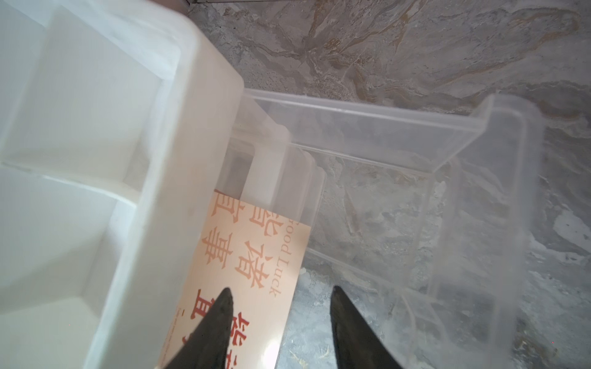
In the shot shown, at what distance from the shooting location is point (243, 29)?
407 mm

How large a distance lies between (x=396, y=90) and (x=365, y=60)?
64mm

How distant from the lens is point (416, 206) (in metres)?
0.233

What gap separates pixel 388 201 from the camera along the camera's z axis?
0.803ft

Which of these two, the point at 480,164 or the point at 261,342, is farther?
the point at 480,164

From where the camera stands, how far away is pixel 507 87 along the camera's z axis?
21.8 cm

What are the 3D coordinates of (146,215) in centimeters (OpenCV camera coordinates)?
(-5.6, 1.3, 8.4)

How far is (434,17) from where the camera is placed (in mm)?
261

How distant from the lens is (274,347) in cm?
13.0

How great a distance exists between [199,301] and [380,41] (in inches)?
13.93

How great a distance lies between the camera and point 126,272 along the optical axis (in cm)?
8.5

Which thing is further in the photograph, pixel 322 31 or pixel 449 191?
pixel 322 31

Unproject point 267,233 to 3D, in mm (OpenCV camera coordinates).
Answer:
(-11, 33, 144)

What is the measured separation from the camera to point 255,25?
394mm

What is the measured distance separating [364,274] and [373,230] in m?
0.048

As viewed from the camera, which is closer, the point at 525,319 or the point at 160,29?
the point at 160,29

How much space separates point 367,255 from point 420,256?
0.175ft

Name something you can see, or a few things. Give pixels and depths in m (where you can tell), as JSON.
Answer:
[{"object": "cream postcard", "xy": [255, 255], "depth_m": 0.144}, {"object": "clear drawer", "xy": [367, 127]}]
